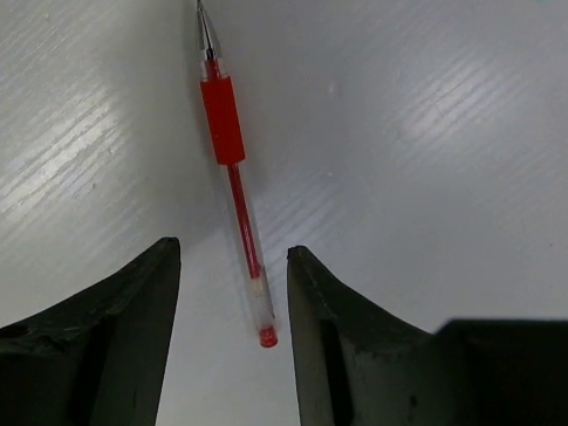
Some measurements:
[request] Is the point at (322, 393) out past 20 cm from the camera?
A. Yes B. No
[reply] B.
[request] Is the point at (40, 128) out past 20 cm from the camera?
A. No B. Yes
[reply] A.
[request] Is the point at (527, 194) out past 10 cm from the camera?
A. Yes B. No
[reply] A.
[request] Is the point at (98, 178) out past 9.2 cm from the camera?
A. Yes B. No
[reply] A.
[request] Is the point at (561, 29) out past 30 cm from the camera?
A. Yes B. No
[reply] B.
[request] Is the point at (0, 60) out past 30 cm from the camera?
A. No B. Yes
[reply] A.
